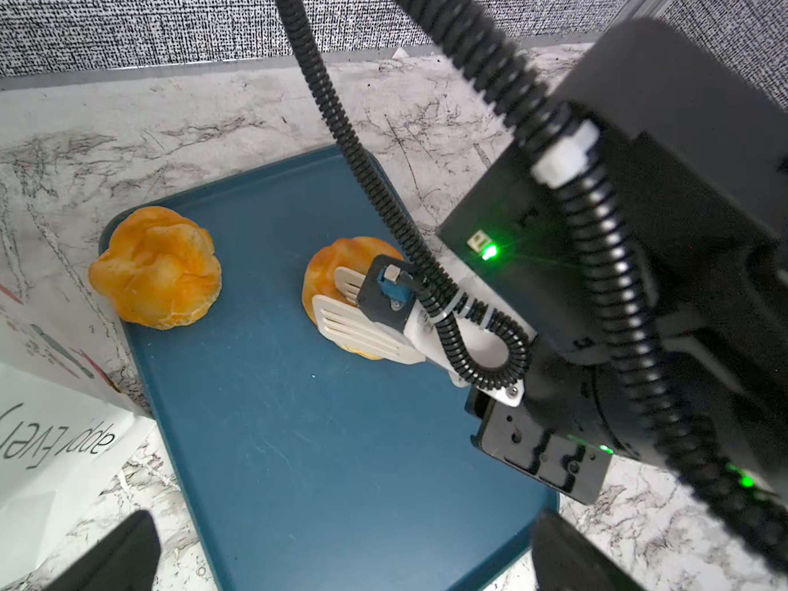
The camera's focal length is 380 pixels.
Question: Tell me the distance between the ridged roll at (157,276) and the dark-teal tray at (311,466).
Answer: Just about 17.6 centimetres.

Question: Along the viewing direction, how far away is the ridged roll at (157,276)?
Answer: Close to 27.4 centimetres.

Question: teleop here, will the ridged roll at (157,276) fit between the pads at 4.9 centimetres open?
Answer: no

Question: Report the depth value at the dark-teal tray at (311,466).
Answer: The depth is 29.9 centimetres.

